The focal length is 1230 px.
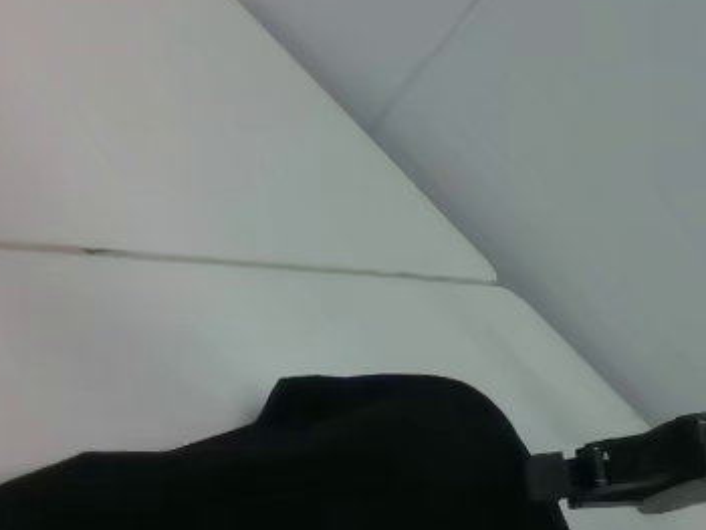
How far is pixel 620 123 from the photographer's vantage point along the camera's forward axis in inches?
34.09

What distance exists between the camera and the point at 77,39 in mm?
696

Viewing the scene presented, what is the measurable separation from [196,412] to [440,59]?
51.8 cm

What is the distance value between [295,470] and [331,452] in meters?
0.023

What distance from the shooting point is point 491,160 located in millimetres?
912

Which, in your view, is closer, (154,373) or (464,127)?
(154,373)

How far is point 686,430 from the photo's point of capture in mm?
482

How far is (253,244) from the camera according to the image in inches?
25.06

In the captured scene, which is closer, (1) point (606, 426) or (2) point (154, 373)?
(2) point (154, 373)

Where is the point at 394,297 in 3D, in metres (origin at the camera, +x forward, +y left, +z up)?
(0.714, -0.024, -0.019)

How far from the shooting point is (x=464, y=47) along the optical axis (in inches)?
36.17

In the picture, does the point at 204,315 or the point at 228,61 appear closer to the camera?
the point at 204,315

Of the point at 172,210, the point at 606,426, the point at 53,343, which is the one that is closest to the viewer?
the point at 53,343

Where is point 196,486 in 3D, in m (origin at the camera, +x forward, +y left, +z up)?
(0.411, 0.052, -0.074)

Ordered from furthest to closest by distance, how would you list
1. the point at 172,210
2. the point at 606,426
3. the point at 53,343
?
the point at 606,426, the point at 172,210, the point at 53,343

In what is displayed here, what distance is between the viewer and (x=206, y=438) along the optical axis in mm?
463

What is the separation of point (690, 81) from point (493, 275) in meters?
0.193

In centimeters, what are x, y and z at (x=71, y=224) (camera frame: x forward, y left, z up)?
(52.5, 11.7, 1.7)

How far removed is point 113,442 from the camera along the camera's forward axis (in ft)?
1.389

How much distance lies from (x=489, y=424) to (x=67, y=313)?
0.189 meters

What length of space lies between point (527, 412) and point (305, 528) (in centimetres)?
30.3

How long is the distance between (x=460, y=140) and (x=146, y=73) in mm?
281

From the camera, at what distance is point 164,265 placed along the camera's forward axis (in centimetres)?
55.5
